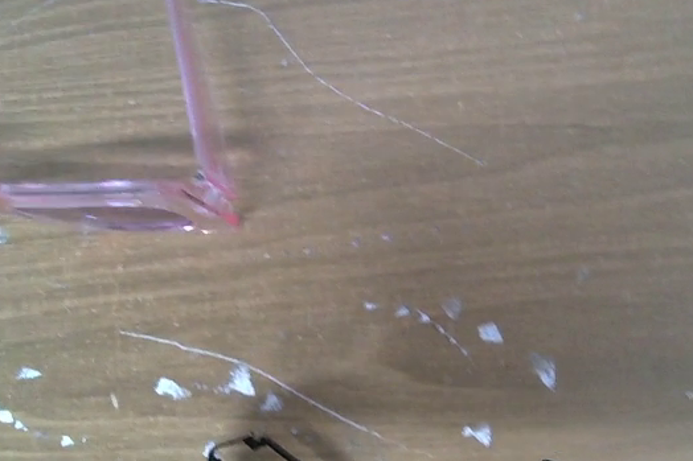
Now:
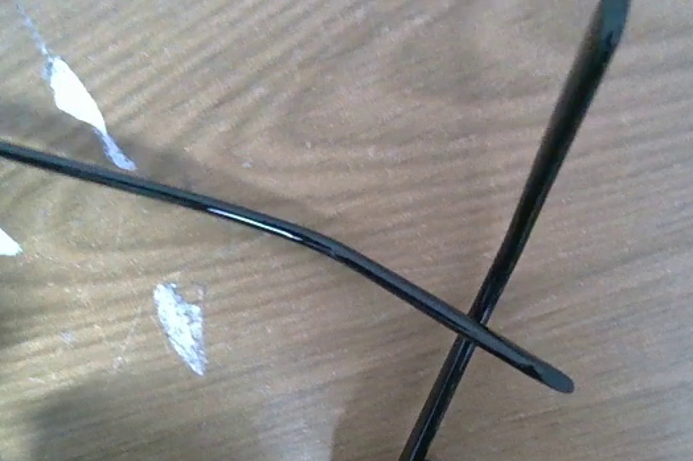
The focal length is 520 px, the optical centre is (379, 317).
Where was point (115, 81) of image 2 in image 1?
out of view
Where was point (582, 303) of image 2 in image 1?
out of view
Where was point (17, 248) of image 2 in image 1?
out of view
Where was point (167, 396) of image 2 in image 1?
out of view
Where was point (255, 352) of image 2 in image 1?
out of view
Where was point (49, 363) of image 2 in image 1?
out of view
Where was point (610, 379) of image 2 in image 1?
out of view
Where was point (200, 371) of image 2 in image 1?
out of view
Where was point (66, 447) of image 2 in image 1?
out of view
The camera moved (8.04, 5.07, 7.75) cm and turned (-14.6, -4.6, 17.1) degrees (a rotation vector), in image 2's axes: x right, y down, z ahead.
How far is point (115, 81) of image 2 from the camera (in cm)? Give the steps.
In image 1: out of view, so can't triangulate
Depth by eye: about 8.9 cm
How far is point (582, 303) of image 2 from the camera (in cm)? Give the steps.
In image 1: out of view, so can't triangulate
Depth by eye: about 8.6 cm
